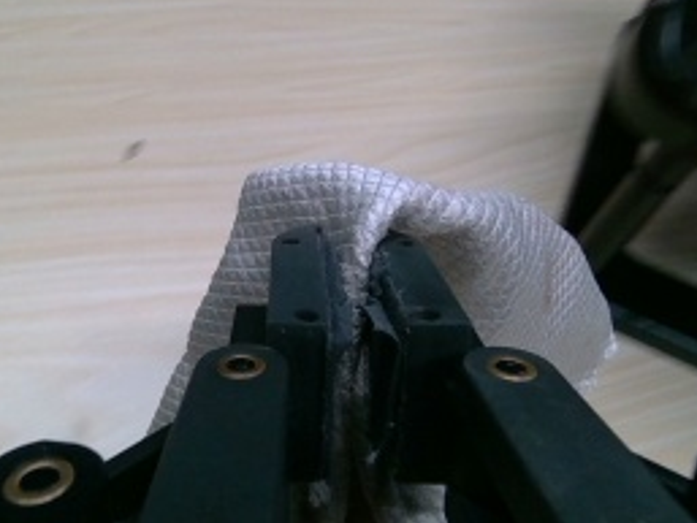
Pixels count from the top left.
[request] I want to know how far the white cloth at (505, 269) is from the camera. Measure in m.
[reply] roughly 0.134 m
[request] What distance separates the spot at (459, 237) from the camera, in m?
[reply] roughly 0.120 m
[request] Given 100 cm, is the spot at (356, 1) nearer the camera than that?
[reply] yep
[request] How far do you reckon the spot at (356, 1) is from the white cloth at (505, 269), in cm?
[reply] roughly 33.8 cm
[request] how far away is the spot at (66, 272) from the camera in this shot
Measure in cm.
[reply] roughly 24.8 cm
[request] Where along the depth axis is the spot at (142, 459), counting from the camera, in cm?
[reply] roughly 6.6 cm
